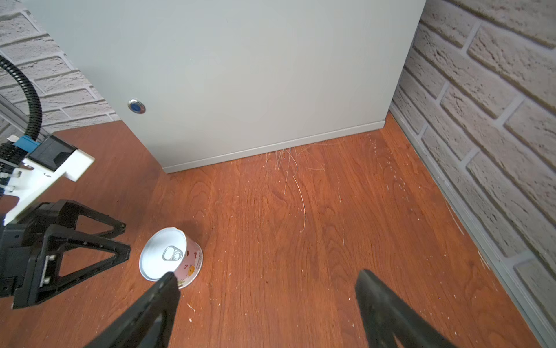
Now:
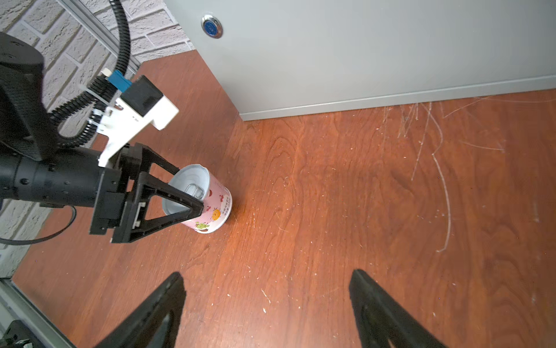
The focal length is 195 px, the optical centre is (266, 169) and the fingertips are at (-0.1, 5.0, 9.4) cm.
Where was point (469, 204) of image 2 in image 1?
[312, 201]
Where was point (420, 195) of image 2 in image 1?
[289, 202]
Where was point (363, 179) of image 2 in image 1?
[257, 199]
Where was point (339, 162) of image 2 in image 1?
[241, 191]
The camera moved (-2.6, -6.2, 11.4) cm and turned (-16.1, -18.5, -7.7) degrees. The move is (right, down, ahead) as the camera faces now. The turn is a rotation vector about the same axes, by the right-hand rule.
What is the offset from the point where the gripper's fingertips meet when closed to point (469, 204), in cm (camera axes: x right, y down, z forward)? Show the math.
Same point in image 1: (312, 201)
Lens distortion: small
Corrected for the turn = (312, 201) rotated by (16.1, 18.5, 7.7) degrees = (384, 157)
Shift in x = 384 - 469 = -85 px
Pixels from centre = 384 - 266 = 118 px
Depth = (focal length · move right - pixels from centre · move ahead) / shift = (195 · (-2.6) - 118 · 11.4) / (-85) = (-507 - 1345.2) / (-85) = -1852.2 / (-85) = 21.8 cm
Right of the camera ≈ 22.9 cm
Down from the camera ≈ 3.7 cm
From the fingertips = (right, down, depth) - fingertips = (22.9, 3.7, 21.8) - (-0.1, 5.0, 9.4) = (23.0, -1.3, 12.4) cm
Is that point where the fingertips would close? no
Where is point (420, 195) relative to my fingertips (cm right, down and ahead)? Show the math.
Same point in image 1: (289, 202)
Lens distortion: small
Corrected for the turn = (289, 202) rotated by (16.1, 18.5, 7.7) degrees = (356, 155)
Shift in x = 356 - 420 = -64 px
Pixels from centre = 356 - 266 = 90 px
Depth = (focal length · move right - pixels from centre · move ahead) / shift = (195 · (-2.6) - 90 · 11.4) / (-64) = (-507 - 1026) / (-64) = -1533 / (-64) = 24.0 cm
Right of the camera ≈ 19.0 cm
Down from the camera ≈ 3.0 cm
From the fingertips = (right, down, depth) - fingertips = (19.0, 3.0, 24.0) - (-0.1, 5.0, 9.4) = (19.1, -2.0, 14.6) cm
Is that point where the fingertips would close? no
